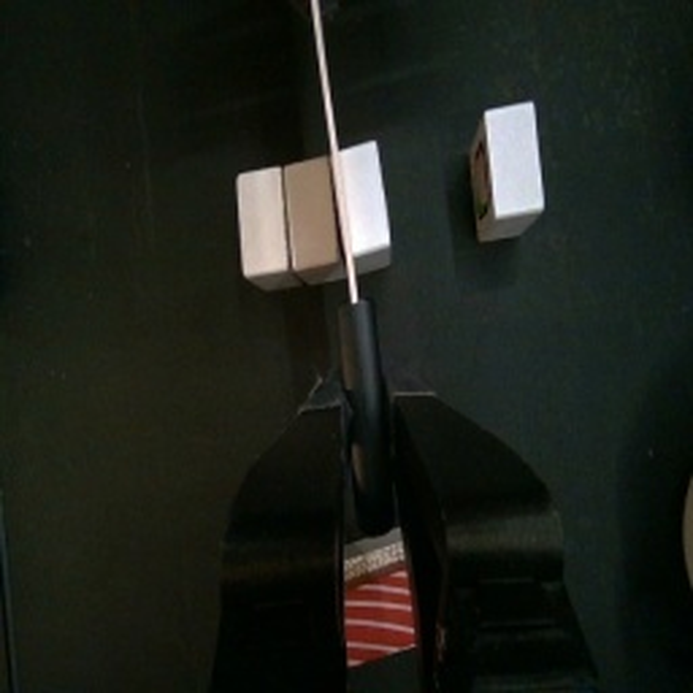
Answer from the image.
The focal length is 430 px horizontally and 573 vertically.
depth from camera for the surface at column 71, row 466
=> 0.243 m
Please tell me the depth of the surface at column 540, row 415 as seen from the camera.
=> 0.222 m
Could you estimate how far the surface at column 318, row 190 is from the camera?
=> 0.197 m
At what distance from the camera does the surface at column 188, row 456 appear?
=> 0.237 m
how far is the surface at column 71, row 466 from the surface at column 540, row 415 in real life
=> 0.262 m
